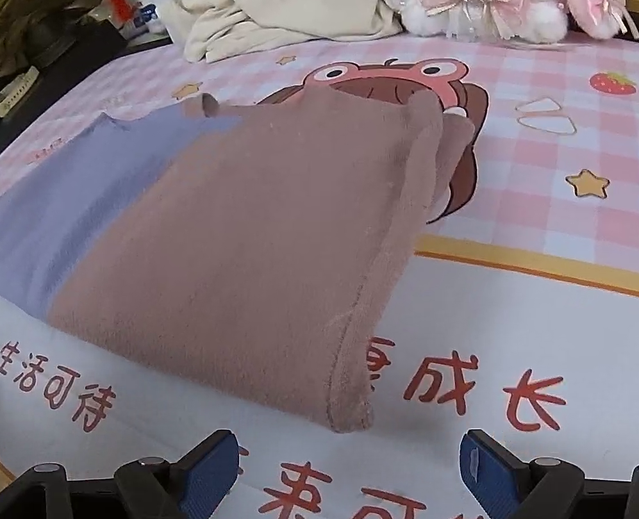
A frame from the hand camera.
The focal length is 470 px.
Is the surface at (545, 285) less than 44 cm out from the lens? yep
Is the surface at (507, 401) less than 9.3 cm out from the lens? nope
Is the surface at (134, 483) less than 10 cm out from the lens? yep
